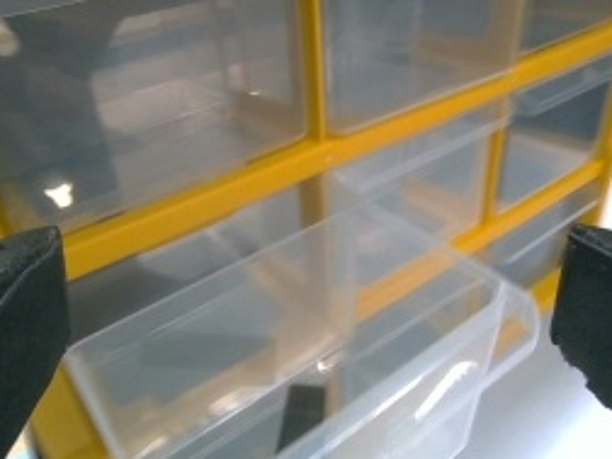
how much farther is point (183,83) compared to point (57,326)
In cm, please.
Approximately 8.4 cm.
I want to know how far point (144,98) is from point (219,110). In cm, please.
Approximately 2.8 cm.
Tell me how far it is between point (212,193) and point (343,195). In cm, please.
Approximately 5.9 cm.
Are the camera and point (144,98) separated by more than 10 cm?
Yes.
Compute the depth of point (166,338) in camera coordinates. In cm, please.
Approximately 17.6 cm.
